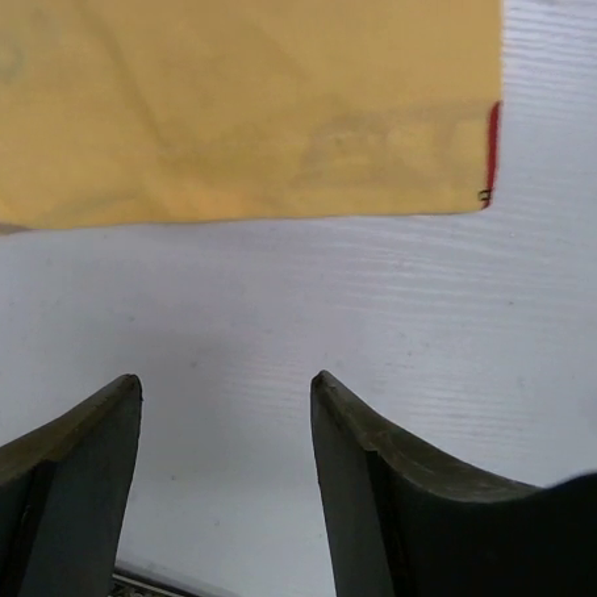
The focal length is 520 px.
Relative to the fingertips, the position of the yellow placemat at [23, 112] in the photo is higher.
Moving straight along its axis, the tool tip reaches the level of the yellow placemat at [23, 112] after 11.9 cm.
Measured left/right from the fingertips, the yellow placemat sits 8.4 cm to the left.
